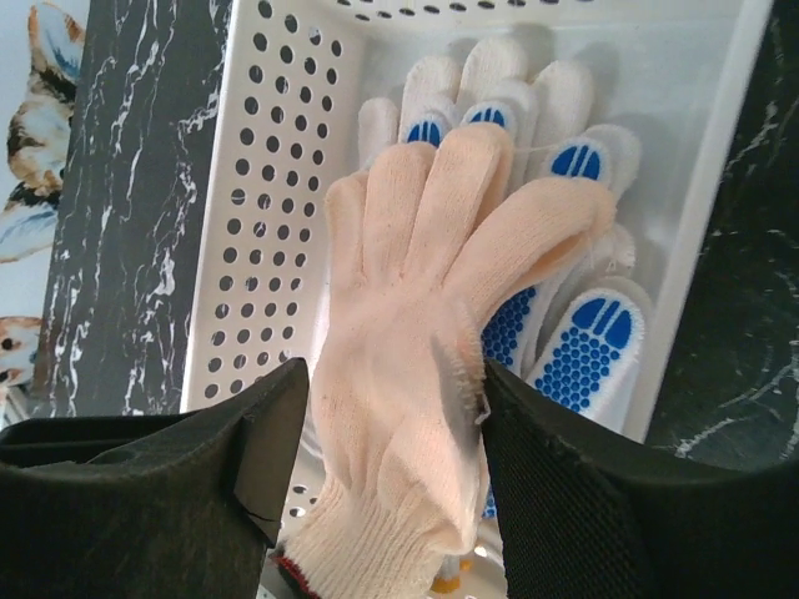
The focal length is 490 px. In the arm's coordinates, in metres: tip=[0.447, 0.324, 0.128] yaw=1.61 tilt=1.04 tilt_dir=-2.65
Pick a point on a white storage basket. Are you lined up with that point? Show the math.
White storage basket: pixel (669, 63)
Going straight down, the gripper lands at: (448, 361)
Error right in the picture ≈ 0.064 m
Error up in the picture ≈ 0.117 m
Picture right, in the arm's axes = (cos(yaw), sin(yaw)) = (cos(1.61), sin(1.61)) = (-0.039, 0.999)
Picture up, in the arm's axes = (-sin(yaw), cos(yaw)) = (-0.999, -0.039)
Move = error right * picture right + error up * picture up = 0.064 * (-0.039, 0.999) + 0.117 * (-0.999, -0.039) = (-0.119, 0.059) m
Target = tip + move = (0.447, 0.324) + (-0.119, 0.059) = (0.328, 0.383) m
Distance to move = sqrt((-0.119)^2 + 0.059^2) = 0.133 m
Lined up (within 0.02 m)? 0.133 >= 0.02, so no
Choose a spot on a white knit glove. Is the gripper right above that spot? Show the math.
White knit glove: pixel (420, 280)
Going straight down, the gripper lands at: (448, 361)
Error right in the picture ≈ -0.021 m
Error up in the picture ≈ 0.031 m
Picture right, in the arm's axes = (cos(yaw), sin(yaw)) = (cos(1.61), sin(1.61)) = (-0.039, 0.999)
Picture up, in the arm's axes = (-sin(yaw), cos(yaw)) = (-0.999, -0.039)
Move = error right * picture right + error up * picture up = -0.021 * (-0.039, 0.999) + 0.031 * (-0.999, -0.039) = (-0.030, -0.022) m
Target = tip + move = (0.447, 0.324) + (-0.030, -0.022) = (0.417, 0.302) m
Distance to move = sqrt((-0.030)^2 + (-0.022)^2) = 0.037 m
Lined up (within 0.02 m)? 0.037 >= 0.02, so no
